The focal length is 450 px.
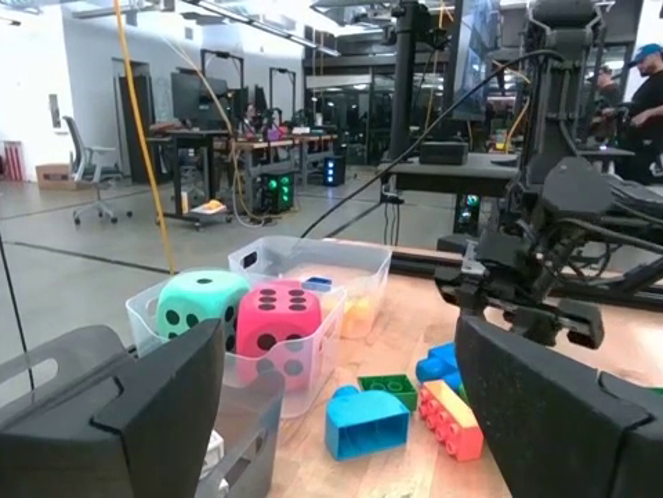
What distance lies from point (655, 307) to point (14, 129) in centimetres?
697.6

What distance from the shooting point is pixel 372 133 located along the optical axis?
5.593m

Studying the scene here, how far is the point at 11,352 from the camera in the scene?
6.626ft

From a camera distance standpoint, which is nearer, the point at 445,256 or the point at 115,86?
the point at 445,256

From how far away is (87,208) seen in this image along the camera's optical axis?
4.800 m

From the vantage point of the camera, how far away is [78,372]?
0.341 m

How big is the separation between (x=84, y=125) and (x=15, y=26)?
1.429 m

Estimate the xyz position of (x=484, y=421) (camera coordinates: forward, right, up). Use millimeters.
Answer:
(95, 31, -36)

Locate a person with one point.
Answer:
[658, 97]

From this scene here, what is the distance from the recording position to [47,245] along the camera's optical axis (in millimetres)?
3639

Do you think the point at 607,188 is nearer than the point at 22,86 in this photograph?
Yes

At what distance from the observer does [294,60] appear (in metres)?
5.656

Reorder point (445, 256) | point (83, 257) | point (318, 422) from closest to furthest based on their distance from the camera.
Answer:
point (318, 422), point (445, 256), point (83, 257)

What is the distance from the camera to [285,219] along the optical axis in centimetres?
466.8

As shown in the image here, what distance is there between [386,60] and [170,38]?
2667 millimetres

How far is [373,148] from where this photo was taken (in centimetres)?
563.6

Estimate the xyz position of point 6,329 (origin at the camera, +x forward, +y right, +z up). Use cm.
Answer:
(223.6, -174.2, -43.3)

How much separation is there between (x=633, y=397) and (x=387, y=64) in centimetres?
591.1
